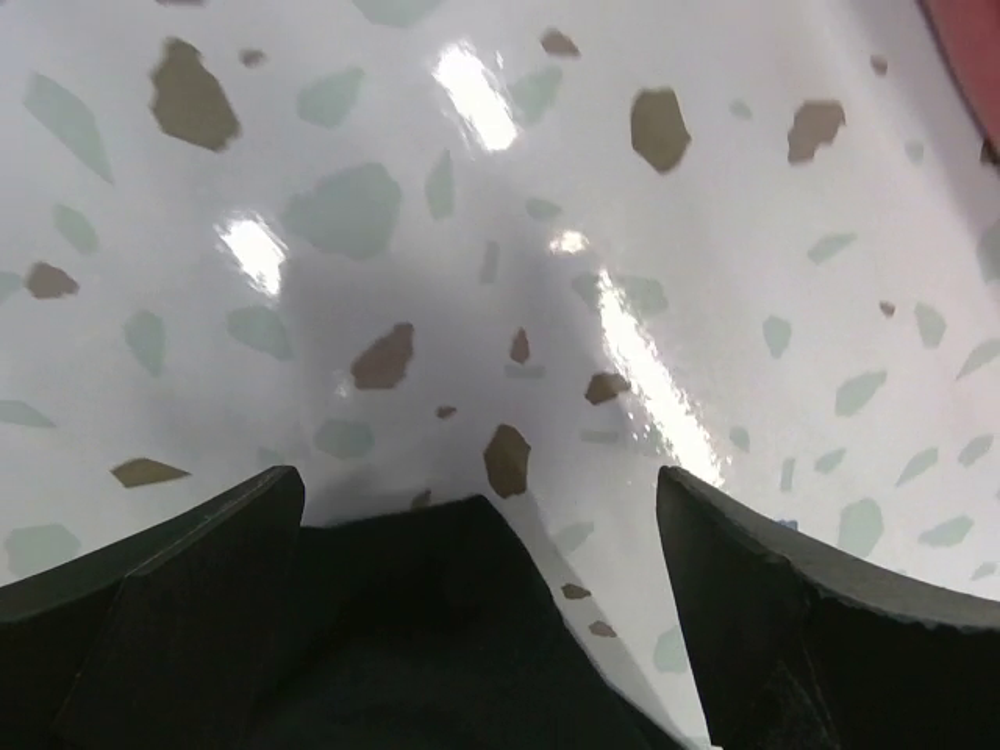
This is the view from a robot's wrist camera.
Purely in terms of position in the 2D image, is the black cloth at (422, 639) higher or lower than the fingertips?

lower

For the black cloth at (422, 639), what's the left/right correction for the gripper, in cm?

1.8 cm to the left

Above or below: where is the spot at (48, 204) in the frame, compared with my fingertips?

above

